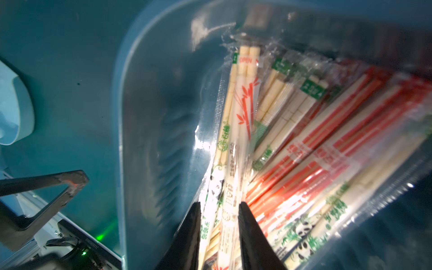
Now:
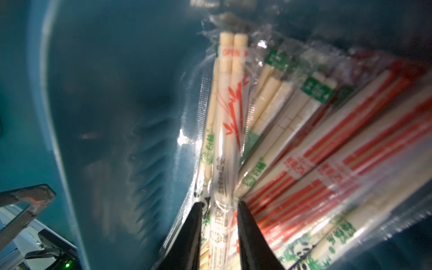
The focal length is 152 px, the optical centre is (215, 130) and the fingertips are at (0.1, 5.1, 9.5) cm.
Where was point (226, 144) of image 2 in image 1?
[238, 132]
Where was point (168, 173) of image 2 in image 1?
[186, 162]
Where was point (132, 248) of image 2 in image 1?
[150, 232]
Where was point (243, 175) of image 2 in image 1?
[252, 161]
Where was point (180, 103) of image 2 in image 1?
[200, 101]
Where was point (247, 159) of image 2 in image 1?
[256, 146]
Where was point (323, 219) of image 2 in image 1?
[320, 196]
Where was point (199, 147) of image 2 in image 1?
[216, 137]
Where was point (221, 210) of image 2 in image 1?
[231, 192]
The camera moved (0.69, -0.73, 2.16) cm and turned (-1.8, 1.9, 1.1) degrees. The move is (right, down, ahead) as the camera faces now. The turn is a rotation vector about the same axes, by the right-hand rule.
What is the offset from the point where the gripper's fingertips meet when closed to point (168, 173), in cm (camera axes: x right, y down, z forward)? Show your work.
Match in image 1: (186, 162)
Lens distortion: small
Without the rotation = (186, 162) rotated by (1.8, -1.9, -1.1) degrees = (182, 158)
Parallax in y = 158 - 173 = -15 px
Pixels from centre = 158 - 130 = 28 px
Depth = (focal length × move down - pixels from centre × move ahead) / parallax = (152 × (-0.73) - 28 × 2.16) / (-15) = (-110.96 - 60.48) / (-15) = -171.44 / (-15) = 11.4 cm
Right of the camera ≈ -3.5 cm
Down from the camera ≈ 3.1 cm
From the fingertips = (right, down, depth) - fingertips = (-3.5, 3.1, 11.4) - (0.1, 5.1, 9.5) = (-3.6, -2.0, 1.9) cm
Between the fingers? no
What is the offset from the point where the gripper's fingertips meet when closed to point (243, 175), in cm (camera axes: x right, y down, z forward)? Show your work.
Match in image 1: (252, 161)
Lens distortion: small
Without the rotation = (252, 161) rotated by (1.8, -1.9, -1.1) degrees = (247, 155)
Parallax in y = 155 - 175 = -20 px
Pixels from centre = 155 - 130 = 25 px
Depth = (focal length × move down - pixels from centre × move ahead) / parallax = (152 × (-0.73) - 25 × 2.16) / (-20) = (-110.96 - 54) / (-20) = -164.96 / (-20) = 8.2 cm
Right of the camera = (x - centre x) × depth / focal length = (243 - 215) × 8.2 / 152 = 1.5 cm
Down from the camera = (y - centre y) × depth / focal length = (175 - 130) × 8.2 / 152 = 2.4 cm
From the fingertips = (right, down, depth) - fingertips = (1.5, 2.4, 8.2) - (0.1, 5.1, 9.5) = (1.4, -2.7, -1.3) cm
Between the fingers? no
